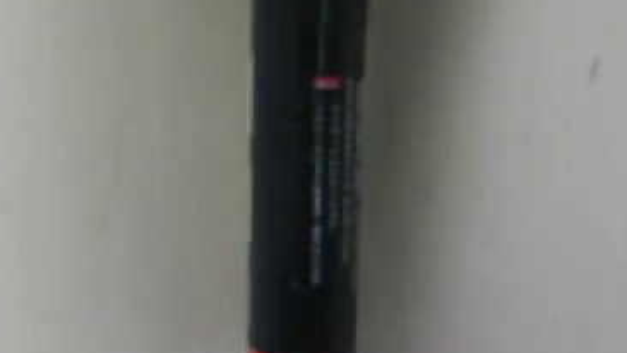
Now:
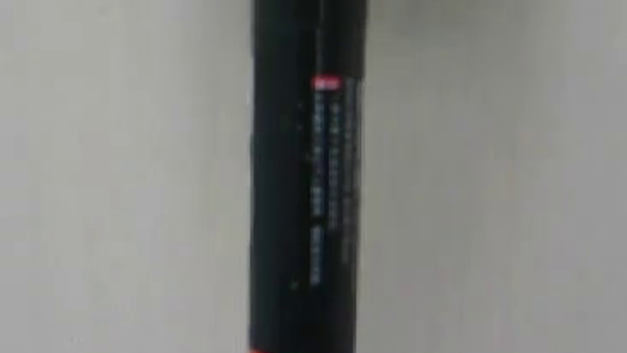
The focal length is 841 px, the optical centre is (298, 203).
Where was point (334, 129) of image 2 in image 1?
moved
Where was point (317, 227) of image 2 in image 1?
moved
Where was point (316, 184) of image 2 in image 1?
moved
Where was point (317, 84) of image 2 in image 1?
moved
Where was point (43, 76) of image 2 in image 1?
out of view
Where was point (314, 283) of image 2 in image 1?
moved
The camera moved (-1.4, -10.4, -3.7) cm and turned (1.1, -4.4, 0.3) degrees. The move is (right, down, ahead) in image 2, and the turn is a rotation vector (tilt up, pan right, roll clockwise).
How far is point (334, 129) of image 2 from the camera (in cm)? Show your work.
In image 1: it moved, so can't triangulate
Depth by eye ≈ 9.5 cm
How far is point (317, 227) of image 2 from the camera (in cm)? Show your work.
In image 1: it moved, so can't triangulate
Depth by eye ≈ 9.7 cm
